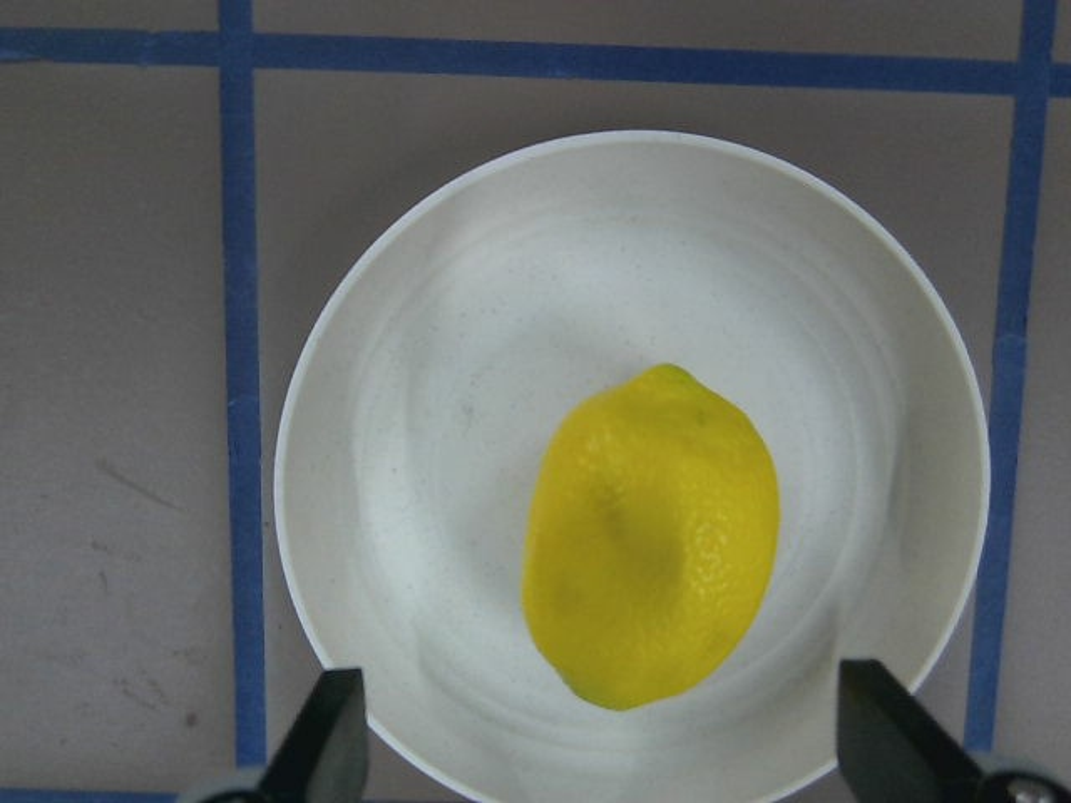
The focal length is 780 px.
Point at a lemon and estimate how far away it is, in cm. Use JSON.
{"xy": [656, 514], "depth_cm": 17.6}
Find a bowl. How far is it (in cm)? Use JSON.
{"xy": [586, 260], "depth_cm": 22.8}
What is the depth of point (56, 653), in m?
0.247
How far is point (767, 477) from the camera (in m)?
0.188
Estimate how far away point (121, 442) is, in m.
0.239
